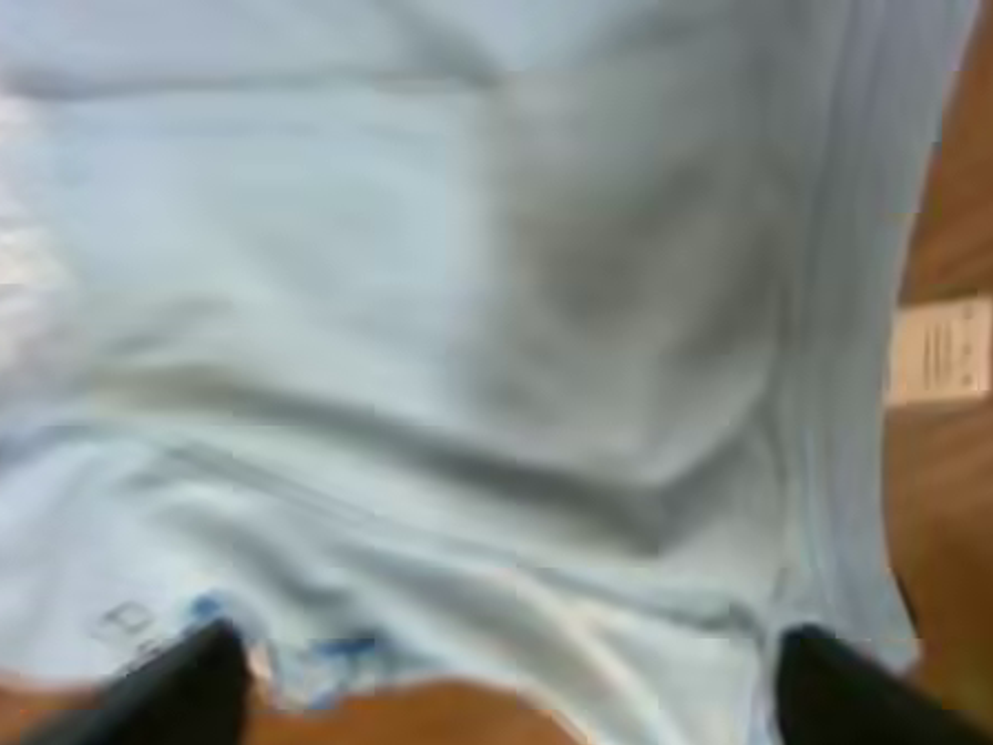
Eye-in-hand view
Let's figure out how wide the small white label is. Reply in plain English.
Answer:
I'd say 23 millimeters.
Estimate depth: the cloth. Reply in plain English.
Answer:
Estimated at 194 millimeters.
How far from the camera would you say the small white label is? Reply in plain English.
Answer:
I'd estimate 173 millimeters.
